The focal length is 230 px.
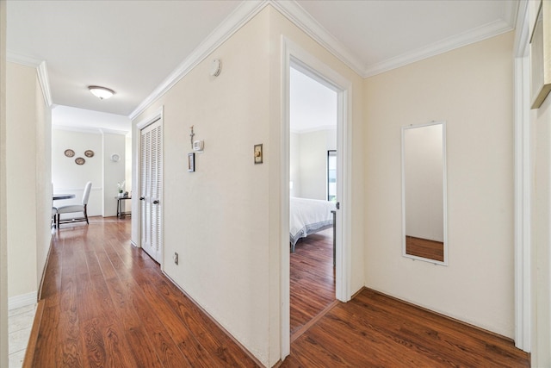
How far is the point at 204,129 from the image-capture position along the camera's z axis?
6.86 feet

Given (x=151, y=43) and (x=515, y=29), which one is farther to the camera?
(x=151, y=43)

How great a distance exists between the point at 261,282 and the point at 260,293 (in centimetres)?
8

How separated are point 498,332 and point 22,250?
4.22 metres

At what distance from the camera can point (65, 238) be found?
14.7ft

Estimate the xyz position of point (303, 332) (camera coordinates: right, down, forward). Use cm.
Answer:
(22, 118, 181)

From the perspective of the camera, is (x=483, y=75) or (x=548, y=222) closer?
(x=548, y=222)

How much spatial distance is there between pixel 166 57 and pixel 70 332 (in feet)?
8.33

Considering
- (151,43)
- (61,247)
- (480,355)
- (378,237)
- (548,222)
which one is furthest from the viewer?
(61,247)

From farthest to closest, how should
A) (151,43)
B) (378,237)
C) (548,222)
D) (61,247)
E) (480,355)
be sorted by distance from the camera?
1. (61,247)
2. (378,237)
3. (151,43)
4. (480,355)
5. (548,222)

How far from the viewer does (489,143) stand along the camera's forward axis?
178cm

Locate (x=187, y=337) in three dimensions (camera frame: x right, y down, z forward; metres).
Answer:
(-0.68, 1.18, 1.76)

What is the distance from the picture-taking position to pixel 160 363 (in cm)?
151

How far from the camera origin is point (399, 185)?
2.27 metres

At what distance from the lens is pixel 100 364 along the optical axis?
4.92 feet

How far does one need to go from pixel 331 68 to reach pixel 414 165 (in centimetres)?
119

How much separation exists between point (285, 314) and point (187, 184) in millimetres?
1552

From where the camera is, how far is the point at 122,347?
5.40ft

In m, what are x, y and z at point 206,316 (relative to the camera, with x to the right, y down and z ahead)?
(-0.61, 1.17, 2.02)

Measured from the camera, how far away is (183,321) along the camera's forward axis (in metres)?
1.96

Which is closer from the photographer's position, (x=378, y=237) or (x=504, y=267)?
(x=504, y=267)

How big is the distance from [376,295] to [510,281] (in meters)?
1.05

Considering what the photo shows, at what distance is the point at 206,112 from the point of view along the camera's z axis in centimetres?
207
